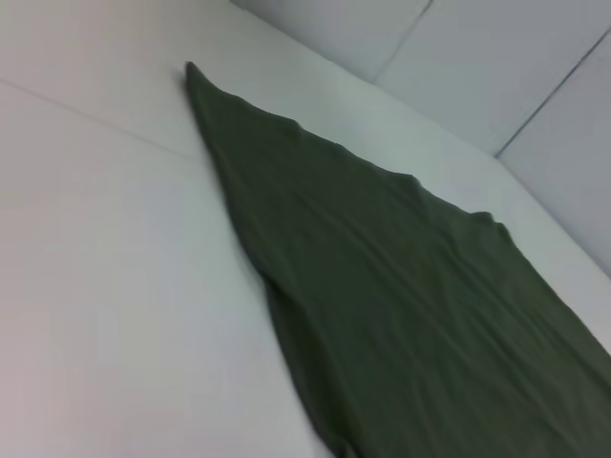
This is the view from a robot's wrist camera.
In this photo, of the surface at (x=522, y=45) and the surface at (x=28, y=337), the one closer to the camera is the surface at (x=28, y=337).
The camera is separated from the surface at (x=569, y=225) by 1.171 m.
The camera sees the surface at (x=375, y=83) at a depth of 1.094 m.
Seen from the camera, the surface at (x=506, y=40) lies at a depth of 1.105 m.
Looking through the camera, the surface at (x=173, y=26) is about 0.652 m away.
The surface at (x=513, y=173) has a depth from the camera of 1.289 m.
